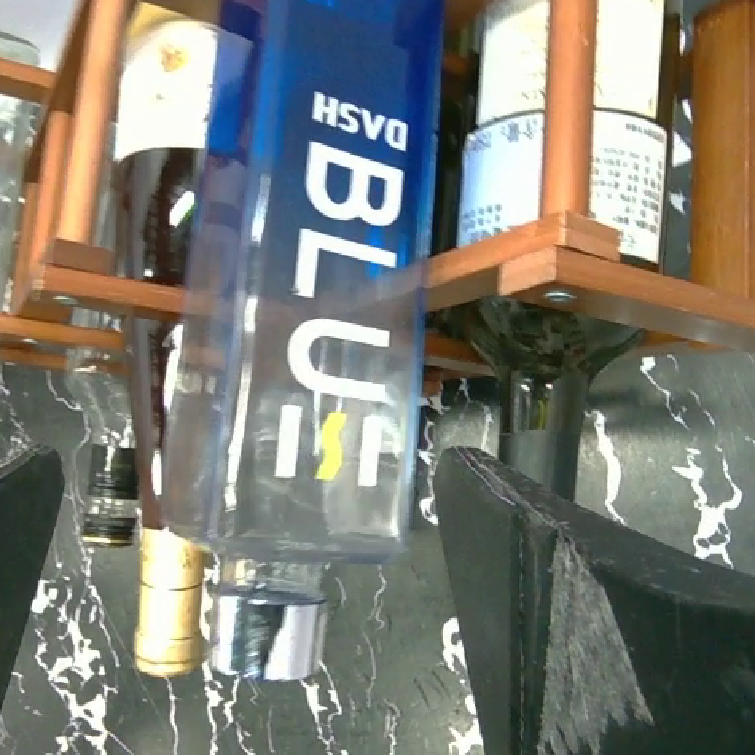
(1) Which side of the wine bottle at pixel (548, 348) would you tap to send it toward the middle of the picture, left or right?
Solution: Right
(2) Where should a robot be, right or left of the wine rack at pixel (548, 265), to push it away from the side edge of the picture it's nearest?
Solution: Right
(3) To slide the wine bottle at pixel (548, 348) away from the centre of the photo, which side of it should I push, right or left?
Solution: Left
